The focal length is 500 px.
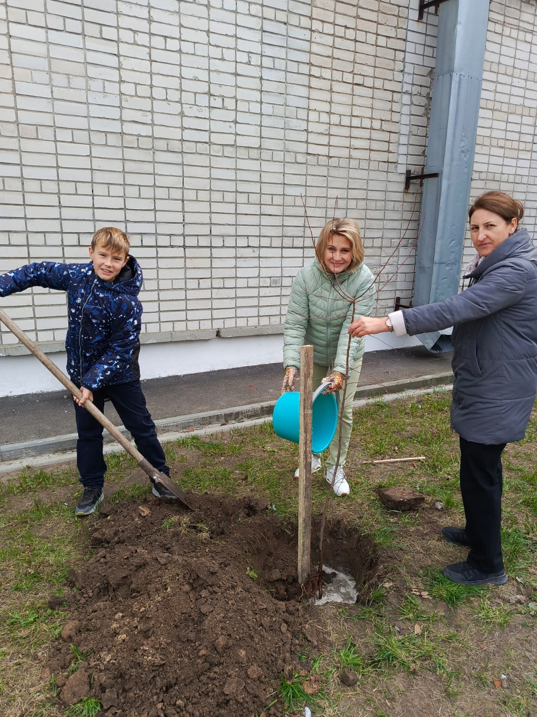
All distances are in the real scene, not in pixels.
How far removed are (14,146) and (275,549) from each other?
3913 millimetres

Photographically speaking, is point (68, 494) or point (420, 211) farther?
point (420, 211)

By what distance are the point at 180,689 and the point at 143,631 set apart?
30cm

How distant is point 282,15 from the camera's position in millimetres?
5157

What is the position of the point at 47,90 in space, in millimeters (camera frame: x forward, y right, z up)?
(4291, -1903, 2299)

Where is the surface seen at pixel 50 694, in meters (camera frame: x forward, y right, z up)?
(1.88, -0.82, -1.27)

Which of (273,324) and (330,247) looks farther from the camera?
(273,324)

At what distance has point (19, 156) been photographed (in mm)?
4295

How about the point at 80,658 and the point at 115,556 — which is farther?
the point at 115,556

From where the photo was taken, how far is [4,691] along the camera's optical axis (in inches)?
74.2

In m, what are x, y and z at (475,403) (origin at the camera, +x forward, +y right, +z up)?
(2.34, 0.98, -0.21)

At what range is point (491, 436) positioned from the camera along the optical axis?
2.30 metres

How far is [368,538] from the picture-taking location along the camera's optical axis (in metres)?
2.90

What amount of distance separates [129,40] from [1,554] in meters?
4.35

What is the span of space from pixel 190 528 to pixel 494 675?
1.63 metres

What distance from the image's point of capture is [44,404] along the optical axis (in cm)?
450

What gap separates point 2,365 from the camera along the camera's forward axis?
15.0 ft

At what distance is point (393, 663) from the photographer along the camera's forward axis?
2.06 m

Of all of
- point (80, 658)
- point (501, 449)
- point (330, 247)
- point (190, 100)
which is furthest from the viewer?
point (190, 100)

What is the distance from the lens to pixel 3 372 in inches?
181

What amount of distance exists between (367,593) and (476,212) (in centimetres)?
192

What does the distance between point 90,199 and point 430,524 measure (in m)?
3.99

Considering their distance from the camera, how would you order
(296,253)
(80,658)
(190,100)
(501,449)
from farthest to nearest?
(296,253), (190,100), (501,449), (80,658)
